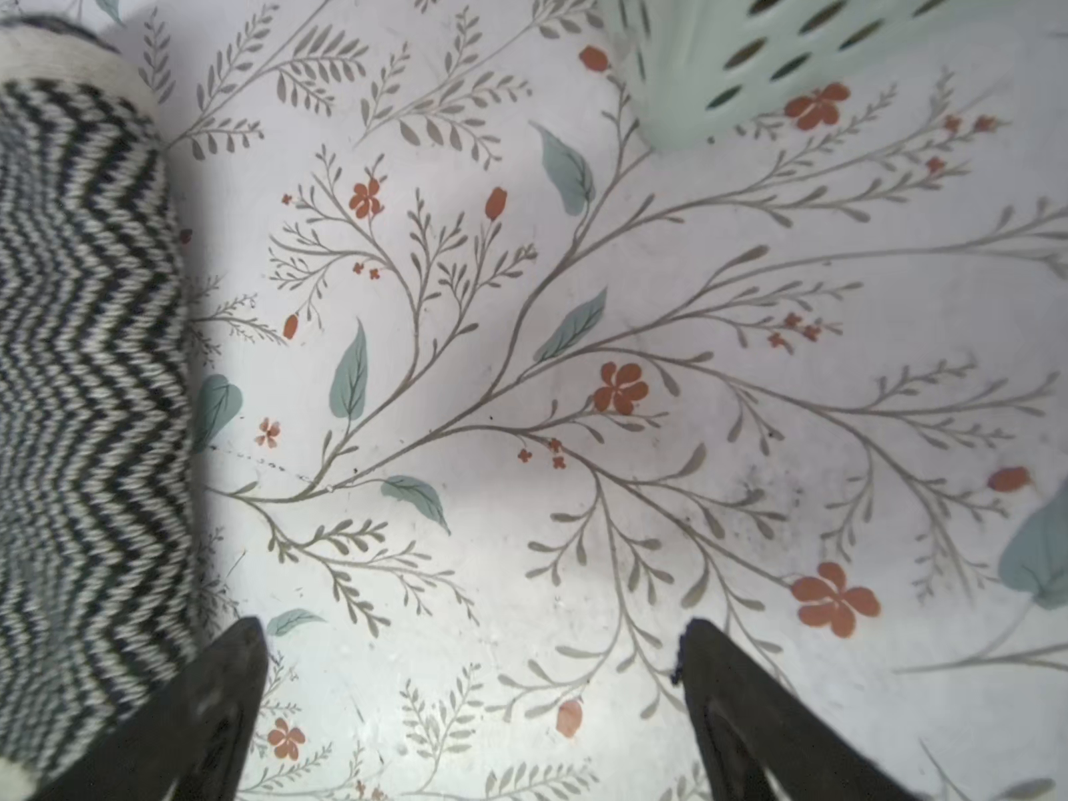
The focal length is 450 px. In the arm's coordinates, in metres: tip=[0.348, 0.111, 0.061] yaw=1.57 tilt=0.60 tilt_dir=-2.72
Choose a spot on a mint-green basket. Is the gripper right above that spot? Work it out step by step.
Mint-green basket: at (713, 62)
Going straight down, the gripper lands at: (519, 578)
Offset right in the image ≈ 0.049 m
Offset up in the image ≈ 0.114 m
Image right, in the arm's axes = (cos(yaw), sin(yaw)) = (cos(1.57), sin(1.57)) = (0.001, 1.000)
Image up, in the arm's axes = (-sin(yaw), cos(yaw)) = (-1.000, 0.001)
Move = offset right × image right + offset up × image up = 0.049 × (0.001, 1.000) + 0.114 × (-1.000, 0.001) = (-0.114, 0.049) m
Goal = tip + move = (0.348, 0.111) + (-0.114, 0.049) = (0.234, 0.160) m
Length of the move = √((-0.114)² + 0.049²) = 0.124 m
Lined up (within 0.02 m)? 0.124 ≥ 0.02, so no
